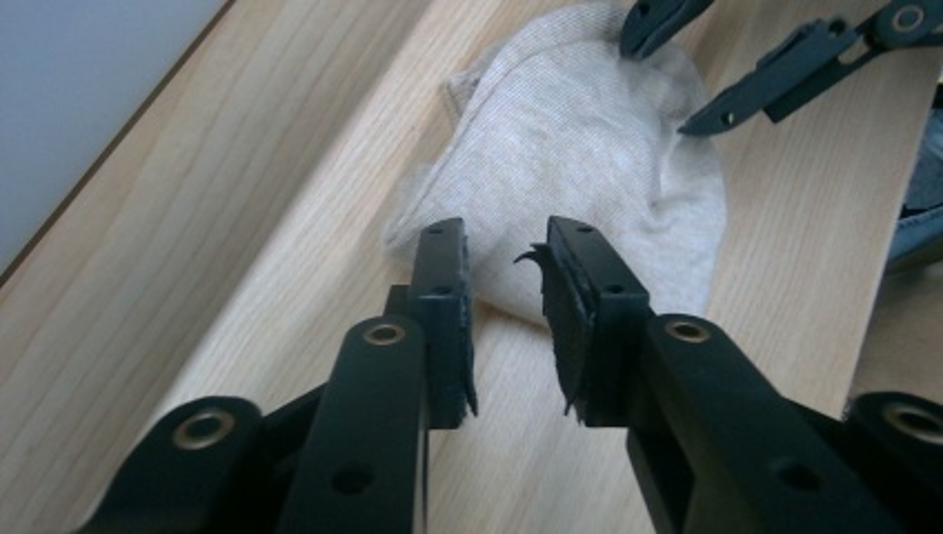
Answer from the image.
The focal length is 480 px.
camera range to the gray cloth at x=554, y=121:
11.5 centimeters
